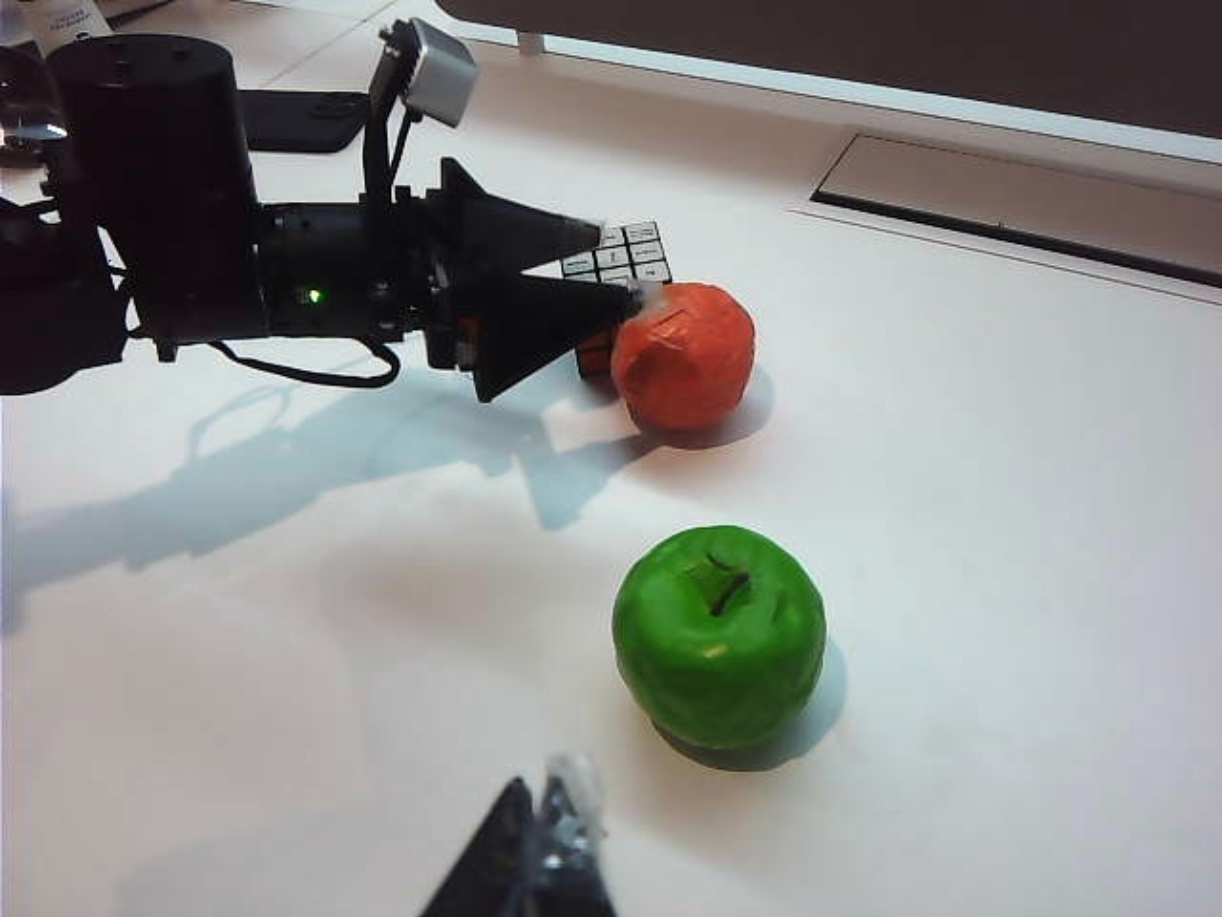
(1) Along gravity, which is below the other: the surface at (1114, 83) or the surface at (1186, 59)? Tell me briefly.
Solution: Of the surface at (1114, 83) and the surface at (1186, 59), the surface at (1114, 83) is lower.
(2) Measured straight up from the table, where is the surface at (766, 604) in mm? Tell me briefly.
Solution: Measured up from the table, the surface at (766, 604) is at 69mm.
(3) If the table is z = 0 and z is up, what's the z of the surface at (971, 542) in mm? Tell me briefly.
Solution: Measured up from the table, the surface at (971, 542) is at 0mm.
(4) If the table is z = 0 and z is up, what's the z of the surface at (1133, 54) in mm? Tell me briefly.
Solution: Relative to the table, the height of the surface at (1133, 54) is 69mm.
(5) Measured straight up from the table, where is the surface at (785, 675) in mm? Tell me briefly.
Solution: The surface at (785, 675) is 57mm above the table.
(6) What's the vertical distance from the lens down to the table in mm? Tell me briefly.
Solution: The lens's height over the table is 339mm.
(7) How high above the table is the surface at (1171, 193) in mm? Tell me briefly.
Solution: Relative to the table, the height of the surface at (1171, 193) is 0mm.
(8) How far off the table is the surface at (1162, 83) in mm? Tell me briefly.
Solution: Measured up from the table, the surface at (1162, 83) is at 54mm.
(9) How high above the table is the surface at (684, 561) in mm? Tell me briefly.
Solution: The surface at (684, 561) is 67mm above the table.
